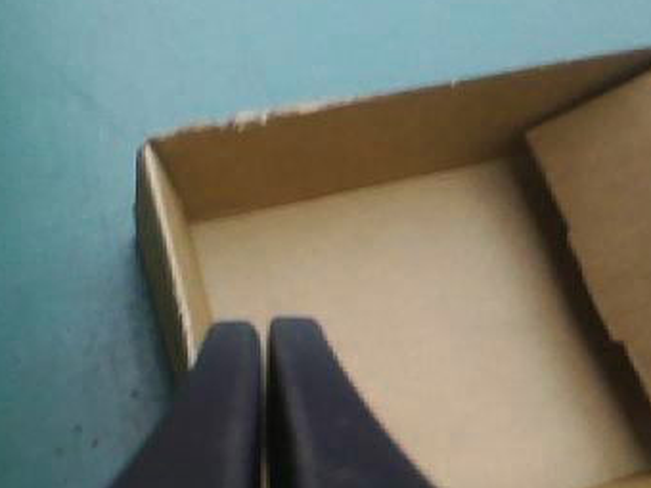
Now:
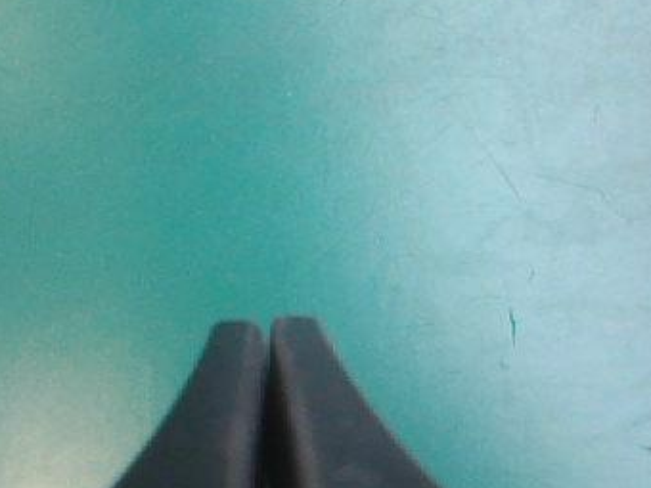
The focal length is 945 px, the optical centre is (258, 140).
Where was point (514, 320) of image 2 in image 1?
out of view
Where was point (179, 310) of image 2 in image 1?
out of view
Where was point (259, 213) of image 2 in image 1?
out of view
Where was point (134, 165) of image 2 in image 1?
out of view
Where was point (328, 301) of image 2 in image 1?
out of view
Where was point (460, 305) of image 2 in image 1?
out of view
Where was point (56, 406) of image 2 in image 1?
out of view
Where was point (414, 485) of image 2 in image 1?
on the gripper
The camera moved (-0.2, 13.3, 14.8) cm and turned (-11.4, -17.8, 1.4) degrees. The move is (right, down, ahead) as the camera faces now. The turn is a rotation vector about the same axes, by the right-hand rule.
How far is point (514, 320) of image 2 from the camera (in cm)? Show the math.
Match in image 1: out of view, so can't triangulate
Depth ≈ 27.8 cm
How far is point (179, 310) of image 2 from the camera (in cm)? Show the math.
Match in image 1: out of view, so can't triangulate
Depth ≈ 29.7 cm
